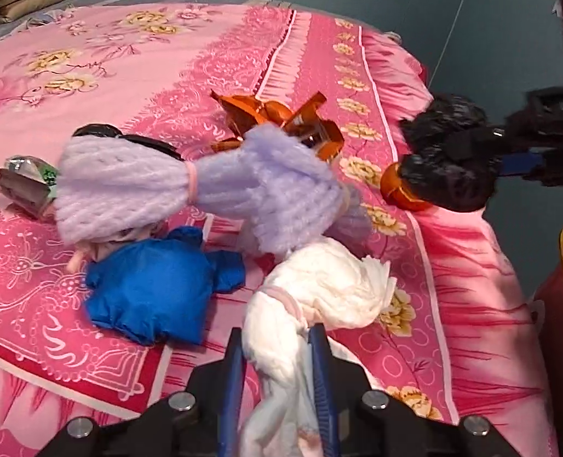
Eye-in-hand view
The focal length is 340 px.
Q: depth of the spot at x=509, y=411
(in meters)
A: The distance between the lens and the spot at x=509, y=411 is 0.18 meters.
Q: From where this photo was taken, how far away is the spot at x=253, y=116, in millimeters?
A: Measured from the camera, the spot at x=253, y=116 is 271 millimeters away.
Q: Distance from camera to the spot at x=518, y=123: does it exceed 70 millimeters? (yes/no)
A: Yes.
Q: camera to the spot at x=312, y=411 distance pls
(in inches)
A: The camera is separated from the spot at x=312, y=411 by 4 inches.
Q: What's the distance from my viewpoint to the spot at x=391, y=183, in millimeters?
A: The spot at x=391, y=183 appears at a camera distance of 324 millimeters.
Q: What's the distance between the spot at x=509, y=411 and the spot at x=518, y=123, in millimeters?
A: A straight line from the spot at x=509, y=411 to the spot at x=518, y=123 would be 197 millimeters long.
